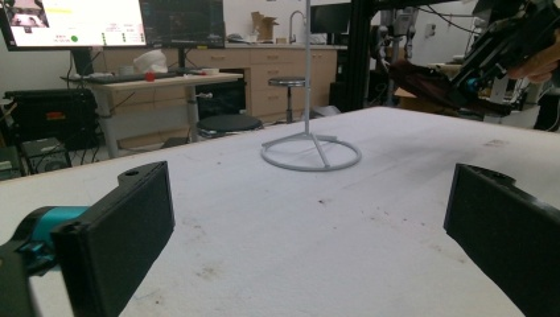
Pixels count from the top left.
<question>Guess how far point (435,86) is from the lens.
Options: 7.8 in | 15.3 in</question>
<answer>15.3 in</answer>
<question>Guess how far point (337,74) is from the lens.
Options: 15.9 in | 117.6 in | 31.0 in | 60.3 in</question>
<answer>117.6 in</answer>
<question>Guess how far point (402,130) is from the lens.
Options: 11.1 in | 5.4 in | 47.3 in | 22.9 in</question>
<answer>22.9 in</answer>
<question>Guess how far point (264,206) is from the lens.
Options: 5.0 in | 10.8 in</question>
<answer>10.8 in</answer>
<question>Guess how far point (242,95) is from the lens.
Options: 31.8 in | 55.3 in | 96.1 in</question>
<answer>96.1 in</answer>
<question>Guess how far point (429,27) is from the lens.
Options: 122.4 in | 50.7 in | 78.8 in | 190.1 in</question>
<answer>122.4 in</answer>
